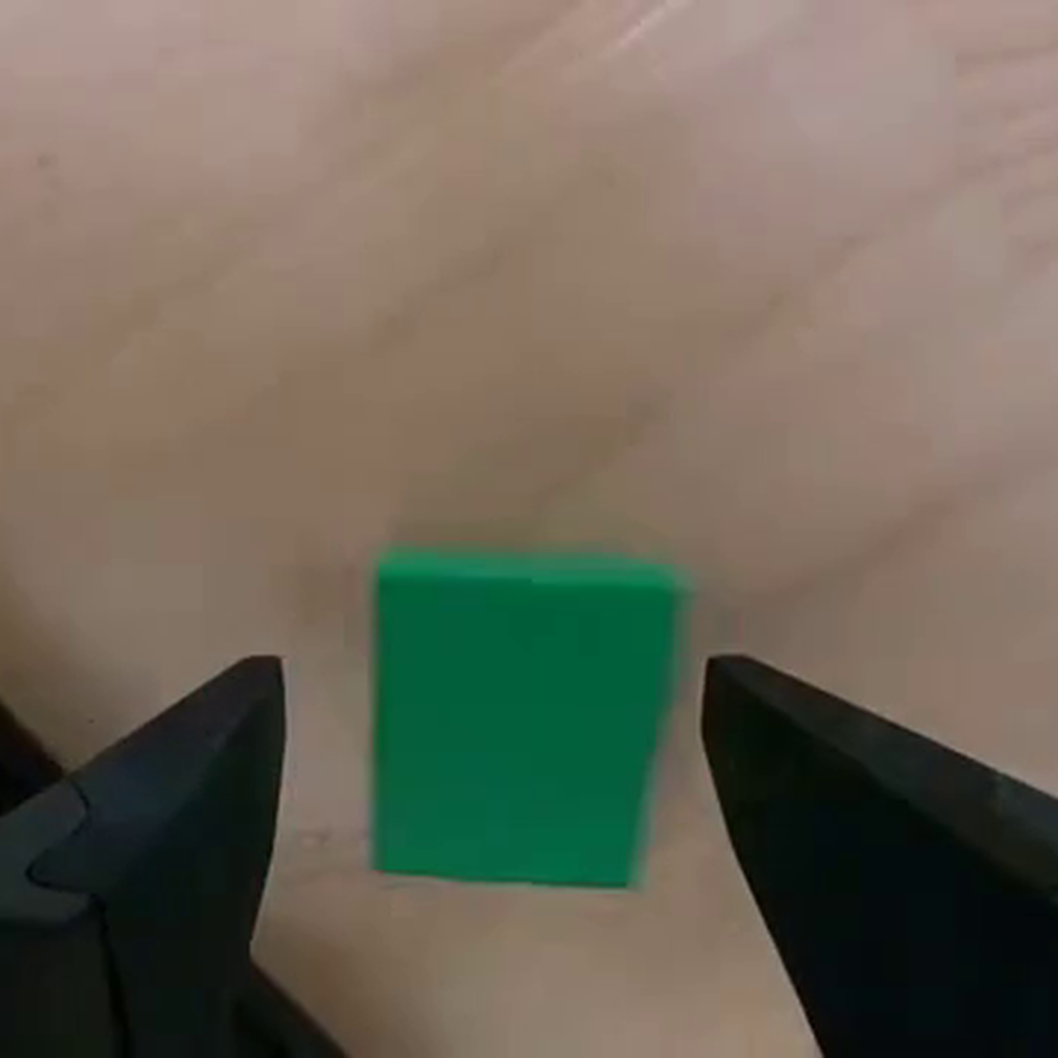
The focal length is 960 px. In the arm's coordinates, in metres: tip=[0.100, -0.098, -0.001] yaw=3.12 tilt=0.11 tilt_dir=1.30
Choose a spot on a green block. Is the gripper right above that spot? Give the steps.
Green block: pixel (521, 715)
Spot straight below the gripper: (486, 704)
Offset right in the picture ~ 0.003 m
Offset up in the picture ~ 0.002 m
Picture right, in the arm's axes = (cos(yaw), sin(yaw)) = (cos(3.12), sin(3.12)) = (-1.000, 0.022)
Picture up, in the arm's axes = (-sin(yaw), cos(yaw)) = (-0.022, -1.000)
Move = offset right * picture right + offset up * picture up = 0.003 * (-1.000, 0.022) + 0.002 * (-0.022, -1.000) = (-0.003, -0.002) m
Target = tip + move = (0.100, -0.098) + (-0.003, -0.002) = (0.097, -0.100) m
Distance to move = sqrt((-0.003)**2 + (-0.002)**2) = 0.004 m
Lined up (within 0.02 m)? 0.004 < 0.02, so yes
